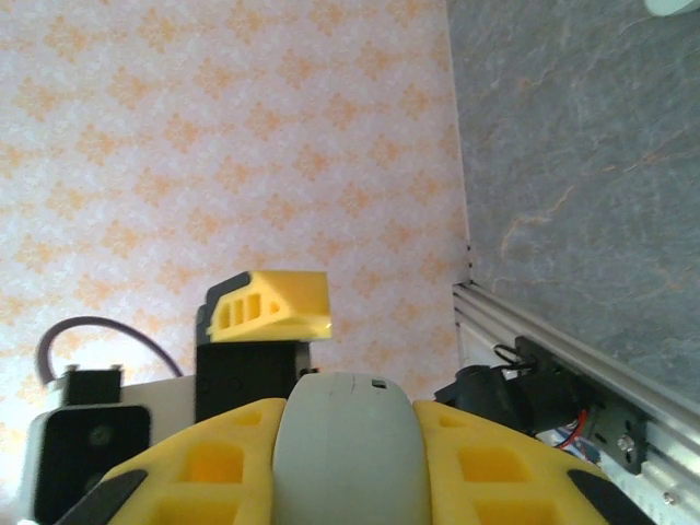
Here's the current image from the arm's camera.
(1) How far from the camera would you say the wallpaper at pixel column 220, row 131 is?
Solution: 65.3 centimeters.
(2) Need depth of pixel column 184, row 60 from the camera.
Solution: 62.5 centimeters.
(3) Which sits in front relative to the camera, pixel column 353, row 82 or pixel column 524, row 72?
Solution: Pixel column 524, row 72.
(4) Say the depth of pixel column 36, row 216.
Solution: 62.6 centimeters.
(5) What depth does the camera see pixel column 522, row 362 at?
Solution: 53.9 centimeters.
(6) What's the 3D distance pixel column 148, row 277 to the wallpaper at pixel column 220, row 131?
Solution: 25.5 centimeters.
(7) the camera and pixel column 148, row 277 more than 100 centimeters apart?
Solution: No.
